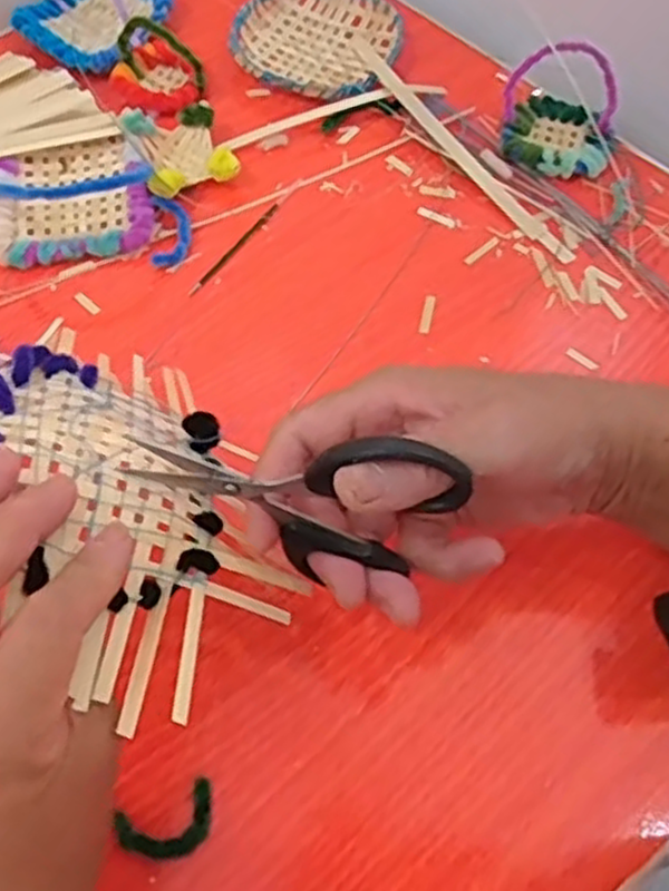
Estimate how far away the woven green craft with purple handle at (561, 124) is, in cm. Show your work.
Opposite edges: (559, 41), (558, 180)
Physical span ≈ 8.2 cm
Apparent span = sqrt((559 - 558)^2 + (180 - 41)^2) = 139 px
Focal length ≈ 840 px
Depth = focal length * physical span / apparent span = 840 * 8.2 / 139 = 49.6 cm
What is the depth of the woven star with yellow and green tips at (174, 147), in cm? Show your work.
Opposite edges: (135, 109), (177, 197)
Physical span ≈ 5.7 cm
Apparent span = sqrt((177 - 135)^2 + (197 - 109)^2) = 98 px
Depth = focal length * physical span / apparent span = 840 * 5.7 / 98 = 48.9 cm
